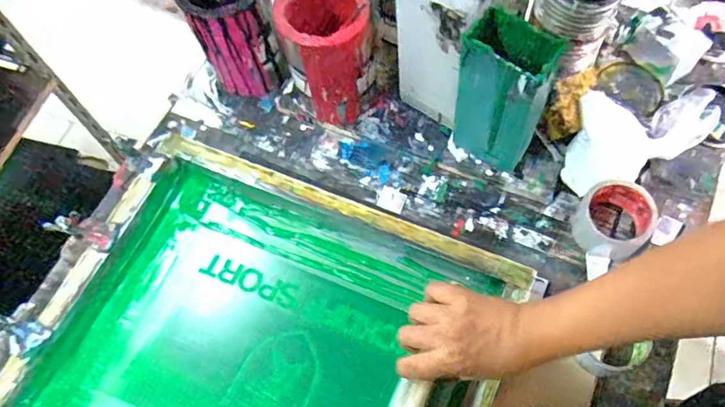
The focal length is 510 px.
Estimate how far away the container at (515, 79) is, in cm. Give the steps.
Edges: (522, 19), (472, 157)
Real size ≈ 17.5 cm
Apparent size = sqrt((522 - 472)^2 + (157 - 19)^2) = 147 px
Distance = focal length * real size / apparent size = 510 * 17.5 / 147 = 60.7 cm
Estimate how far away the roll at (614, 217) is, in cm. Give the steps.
Edges: (571, 222), (657, 222)
Real size ≈ 10.9 cm
Apparent size = 657 - 571 = 86 px
Distance = focal length * real size / apparent size = 510 * 10.9 / 86 = 64.6 cm
